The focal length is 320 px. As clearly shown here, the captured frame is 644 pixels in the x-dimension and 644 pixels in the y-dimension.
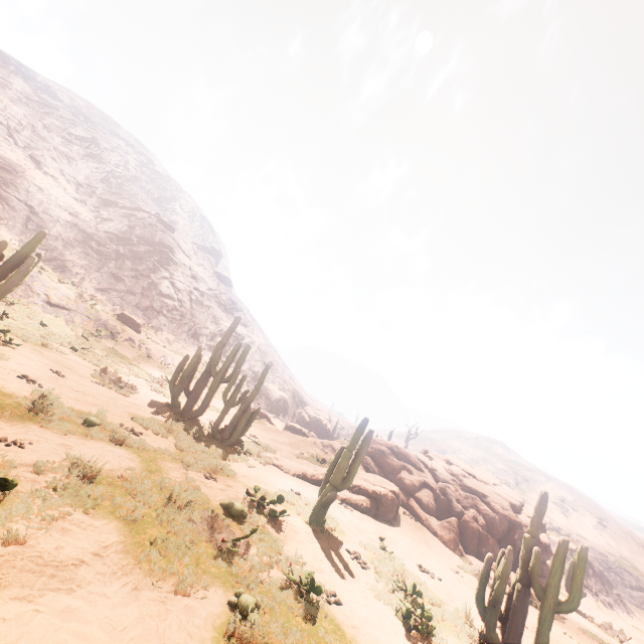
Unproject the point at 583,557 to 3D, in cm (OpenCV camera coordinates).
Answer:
(600, 542, 740)

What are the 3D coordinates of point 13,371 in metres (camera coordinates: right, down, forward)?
(-8.43, 1.36, 8.80)

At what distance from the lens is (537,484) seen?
6462 cm

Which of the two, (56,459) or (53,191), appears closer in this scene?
(56,459)

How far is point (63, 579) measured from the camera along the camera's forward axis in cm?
364

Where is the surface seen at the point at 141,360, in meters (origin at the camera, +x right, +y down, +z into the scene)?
(-13.92, 2.99, 24.81)

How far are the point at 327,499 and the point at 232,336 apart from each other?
4163 cm

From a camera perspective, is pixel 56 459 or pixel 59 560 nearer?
pixel 59 560

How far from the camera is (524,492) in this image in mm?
59969

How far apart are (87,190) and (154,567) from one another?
70.1m

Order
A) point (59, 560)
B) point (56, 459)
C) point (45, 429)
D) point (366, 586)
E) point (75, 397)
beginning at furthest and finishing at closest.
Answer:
1. point (75, 397)
2. point (366, 586)
3. point (45, 429)
4. point (56, 459)
5. point (59, 560)

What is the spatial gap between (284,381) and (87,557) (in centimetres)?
5081

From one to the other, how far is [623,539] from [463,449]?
28.3m

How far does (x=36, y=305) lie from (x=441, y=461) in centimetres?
2901

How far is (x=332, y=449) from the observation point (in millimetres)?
24875

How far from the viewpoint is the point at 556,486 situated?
218 ft

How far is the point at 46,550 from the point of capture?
3.90 meters

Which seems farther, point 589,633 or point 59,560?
point 589,633

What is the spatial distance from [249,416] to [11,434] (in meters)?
8.57

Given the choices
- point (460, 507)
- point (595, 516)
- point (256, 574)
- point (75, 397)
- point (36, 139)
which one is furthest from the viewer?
point (595, 516)

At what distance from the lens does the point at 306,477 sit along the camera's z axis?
15.0m

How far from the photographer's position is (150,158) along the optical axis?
258ft

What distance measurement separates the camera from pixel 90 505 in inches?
199
